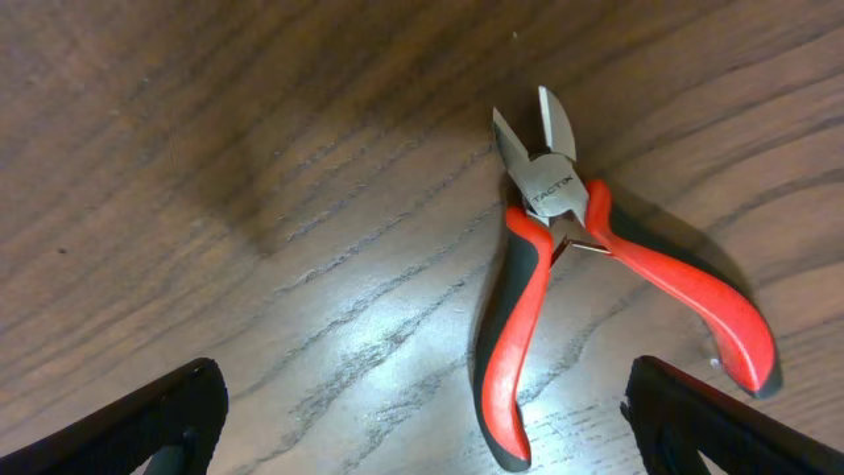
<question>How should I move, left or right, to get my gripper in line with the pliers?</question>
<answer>right</answer>
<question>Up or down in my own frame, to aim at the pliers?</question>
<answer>up</answer>
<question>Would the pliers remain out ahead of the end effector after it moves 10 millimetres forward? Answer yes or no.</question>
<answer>Yes.</answer>
